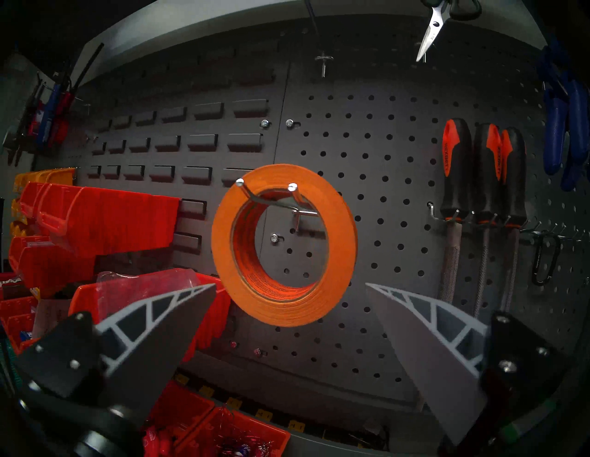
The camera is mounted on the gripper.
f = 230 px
Tell me the distance from the camera to the pegboard at (399, 191). (in millimeters) Just the number.

244

Now determine: the surface at (421, 410) or the two-prong hook at (292, 188), which is farther from the camera?

surface at (421, 410)

Based on this photo, what's the distance between the orange roll at (284, 245) and the surface at (303, 92)? (in millimeters) Just the number.

202

In terms of distance from the camera, does the orange roll at (284, 245) exceed the surface at (234, 18)? Write 1 for yes and 0 for no.

0

Length of the straight line joining the two-prong hook at (292, 188) and the pegboard at (399, 191)? (in millimeters) Just the number.

169

For the surface at (122, 330) and the surface at (236, 16), whose distance to the camera is larger?

surface at (236, 16)

How far away does the surface at (166, 368) sit from the point where this was shot? (in millimeters) Just the number.

69

I'd like to know the distance between the surface at (421, 410) and the surface at (234, 18). (in millimeters) Just the number.

819

